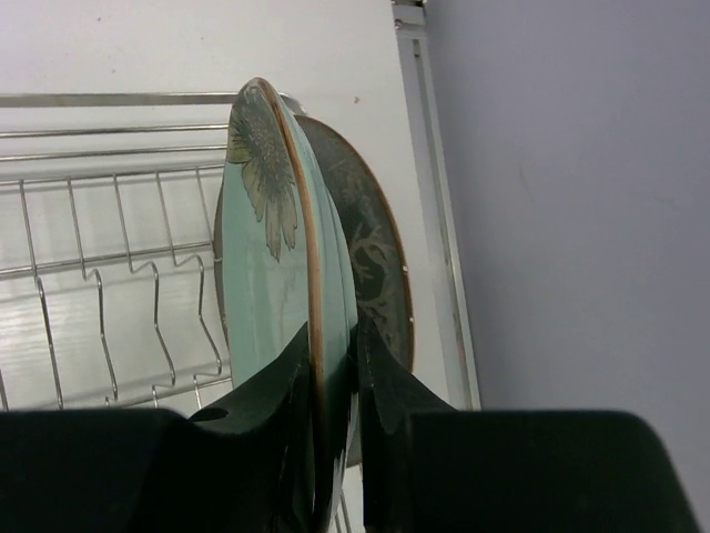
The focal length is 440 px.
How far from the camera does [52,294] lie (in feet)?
1.061

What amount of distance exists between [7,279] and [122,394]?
11.7cm

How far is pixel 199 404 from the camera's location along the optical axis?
0.353 metres

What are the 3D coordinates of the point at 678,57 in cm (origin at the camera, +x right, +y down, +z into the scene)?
(20.9, -13.8, 28.3)

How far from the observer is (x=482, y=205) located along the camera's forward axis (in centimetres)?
46.6

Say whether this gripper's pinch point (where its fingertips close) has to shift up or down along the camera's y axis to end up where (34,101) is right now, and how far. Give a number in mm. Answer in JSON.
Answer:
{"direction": "up", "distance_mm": 113}

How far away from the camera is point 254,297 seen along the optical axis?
239mm

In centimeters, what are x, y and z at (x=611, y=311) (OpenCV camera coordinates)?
(20.2, 3.3, 34.5)

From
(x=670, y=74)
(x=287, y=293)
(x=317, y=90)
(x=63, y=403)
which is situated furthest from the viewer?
(x=317, y=90)

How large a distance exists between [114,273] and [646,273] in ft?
1.319

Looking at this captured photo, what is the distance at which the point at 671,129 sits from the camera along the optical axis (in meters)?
0.291

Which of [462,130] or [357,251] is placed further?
[462,130]

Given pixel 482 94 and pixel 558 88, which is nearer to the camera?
pixel 558 88

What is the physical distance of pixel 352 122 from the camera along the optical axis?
1.433ft

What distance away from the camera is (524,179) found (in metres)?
0.409

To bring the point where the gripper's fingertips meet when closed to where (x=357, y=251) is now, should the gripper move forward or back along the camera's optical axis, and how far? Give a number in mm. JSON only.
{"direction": "forward", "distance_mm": 82}

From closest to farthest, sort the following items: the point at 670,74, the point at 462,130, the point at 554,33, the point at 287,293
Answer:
the point at 287,293
the point at 670,74
the point at 554,33
the point at 462,130

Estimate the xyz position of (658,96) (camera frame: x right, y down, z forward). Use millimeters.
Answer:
(206, -119, 296)

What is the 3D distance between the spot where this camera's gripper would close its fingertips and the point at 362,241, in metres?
0.085

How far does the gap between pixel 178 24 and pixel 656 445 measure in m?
0.453

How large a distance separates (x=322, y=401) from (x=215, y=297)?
28.5cm

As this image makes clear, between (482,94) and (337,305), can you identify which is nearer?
(337,305)

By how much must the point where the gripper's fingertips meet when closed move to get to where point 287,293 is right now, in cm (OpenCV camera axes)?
(-2.9, -0.7, 6.7)

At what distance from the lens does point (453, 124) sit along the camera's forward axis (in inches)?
19.48

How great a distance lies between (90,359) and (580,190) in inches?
16.10

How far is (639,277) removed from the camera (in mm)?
322

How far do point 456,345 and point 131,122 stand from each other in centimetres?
37.0
